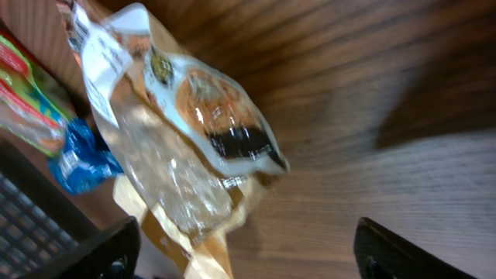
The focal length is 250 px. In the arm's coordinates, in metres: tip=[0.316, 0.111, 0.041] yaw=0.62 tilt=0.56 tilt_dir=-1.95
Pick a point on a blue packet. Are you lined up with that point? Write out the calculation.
Blue packet: at (85, 165)
Where the gripper would land: (293, 148)
Gap right in the image ≈ -0.165 m
Gap up in the image ≈ -0.069 m
Image right, in the arm's axes = (cos(yaw), sin(yaw)) = (cos(0.62), sin(0.62)) = (0.814, 0.581)
Image up, in the arm's axes = (-sin(yaw), cos(yaw)) = (-0.581, 0.814)
Move = gap right × image right + gap up × image up = -0.165 × (0.814, 0.581) + (-0.069) × (-0.581, 0.814) = (-0.094, -0.152) m
New position = tip + move = (0.316, 0.111) + (-0.094, -0.152) = (0.222, -0.041) m
Distance to move = √((-0.094)² + (-0.152)²) = 0.179 m
Lined up (within 0.02 m)? 0.179 ≥ 0.02, so no
